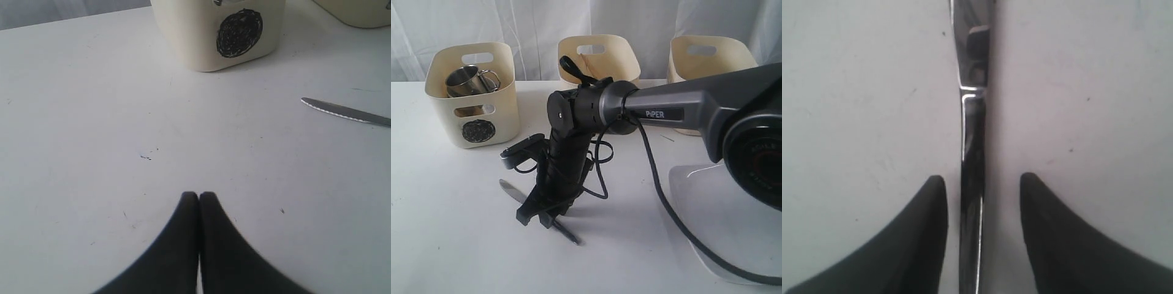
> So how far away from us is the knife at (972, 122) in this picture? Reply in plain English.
The knife at (972, 122) appears at a camera distance of 12.0 centimeters.
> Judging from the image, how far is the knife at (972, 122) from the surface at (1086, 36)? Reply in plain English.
The distance of the knife at (972, 122) from the surface at (1086, 36) is about 5.4 centimeters.
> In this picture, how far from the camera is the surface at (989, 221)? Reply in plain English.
The camera sees the surface at (989, 221) at a depth of 12.9 centimeters.
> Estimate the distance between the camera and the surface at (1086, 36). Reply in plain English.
Seen from the camera, the surface at (1086, 36) lies at a depth of 11.3 centimeters.
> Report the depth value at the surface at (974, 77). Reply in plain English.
The estimated depth of the surface at (974, 77) from the camera is 11.8 centimeters.
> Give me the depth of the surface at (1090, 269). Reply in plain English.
The surface at (1090, 269) lies at roughly 7.0 centimeters from the camera.
